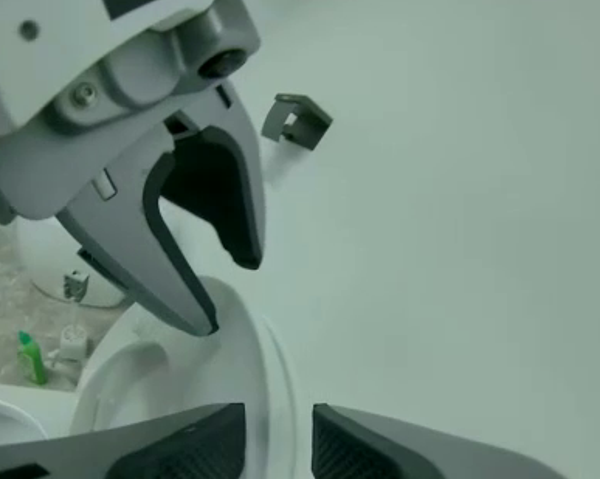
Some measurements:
How far does the camera sit from point column 386, row 310?
Answer: Approximately 37.4 cm.
Is point column 394, row 365 nearer the camera than point column 140, row 186, or is it the reverse?
Answer: Point column 140, row 186.
What is the Euclidean distance between point column 394, row 365 and point column 422, row 290?
Answer: Approximately 12.9 cm.
Okay, point column 422, row 290 versus point column 245, row 196: which one's closer to the camera?
Answer: Point column 245, row 196.
Depth-wise, which is further back, point column 468, row 244 or point column 450, row 403?
Answer: Point column 468, row 244.
If you stretched a string from point column 140, row 186 straight to point column 450, row 403, how long would it be?
Answer: Approximately 41.6 cm.
